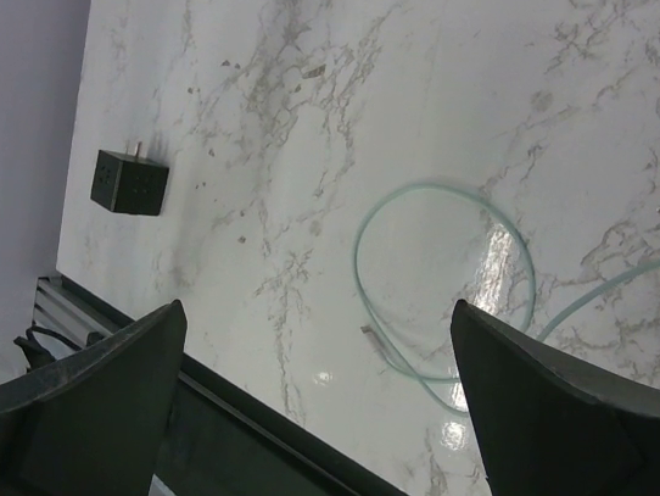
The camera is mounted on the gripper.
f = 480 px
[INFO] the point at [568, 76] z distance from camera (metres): 0.283
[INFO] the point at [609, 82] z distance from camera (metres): 0.270
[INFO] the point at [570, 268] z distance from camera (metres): 0.279
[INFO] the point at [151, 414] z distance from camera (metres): 0.121
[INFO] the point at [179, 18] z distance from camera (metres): 0.541
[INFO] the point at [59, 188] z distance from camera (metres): 0.766
